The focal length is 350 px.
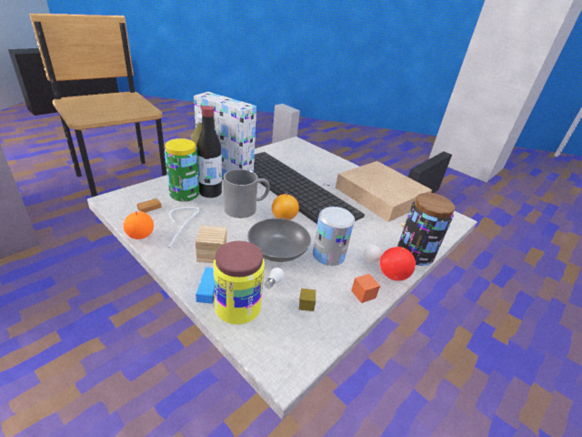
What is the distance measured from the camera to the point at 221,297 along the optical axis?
57.7cm

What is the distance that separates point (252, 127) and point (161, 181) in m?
0.29

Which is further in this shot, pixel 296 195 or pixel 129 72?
pixel 129 72

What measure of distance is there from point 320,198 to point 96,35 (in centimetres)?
165.0

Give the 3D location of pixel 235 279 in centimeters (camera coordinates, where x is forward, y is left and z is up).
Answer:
(54.7, 8.7, -9.5)

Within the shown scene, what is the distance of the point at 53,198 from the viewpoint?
1.91 meters

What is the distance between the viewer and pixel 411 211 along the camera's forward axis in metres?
0.75

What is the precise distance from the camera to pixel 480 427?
112.7cm

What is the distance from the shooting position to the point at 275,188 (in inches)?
38.53

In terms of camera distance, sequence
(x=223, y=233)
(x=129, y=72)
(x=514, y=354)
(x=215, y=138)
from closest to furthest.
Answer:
(x=223, y=233)
(x=215, y=138)
(x=514, y=354)
(x=129, y=72)

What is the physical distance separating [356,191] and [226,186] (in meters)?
0.37

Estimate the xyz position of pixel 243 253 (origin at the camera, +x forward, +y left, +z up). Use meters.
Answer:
(0.572, 0.078, -0.057)

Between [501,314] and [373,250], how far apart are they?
3.716ft

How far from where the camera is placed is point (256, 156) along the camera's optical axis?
1130mm

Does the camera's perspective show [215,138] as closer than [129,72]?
Yes

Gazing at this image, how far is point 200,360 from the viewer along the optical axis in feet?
4.00

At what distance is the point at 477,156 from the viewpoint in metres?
2.59

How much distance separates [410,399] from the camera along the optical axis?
1180 millimetres

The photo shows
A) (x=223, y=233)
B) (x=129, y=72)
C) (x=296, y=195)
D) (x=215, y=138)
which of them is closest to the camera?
(x=223, y=233)

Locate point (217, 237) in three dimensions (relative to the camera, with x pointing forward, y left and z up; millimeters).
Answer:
(716, 149, -38)

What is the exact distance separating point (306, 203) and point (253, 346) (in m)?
0.44

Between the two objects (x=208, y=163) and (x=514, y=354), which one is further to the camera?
(x=514, y=354)

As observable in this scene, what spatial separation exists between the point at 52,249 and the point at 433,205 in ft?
5.33
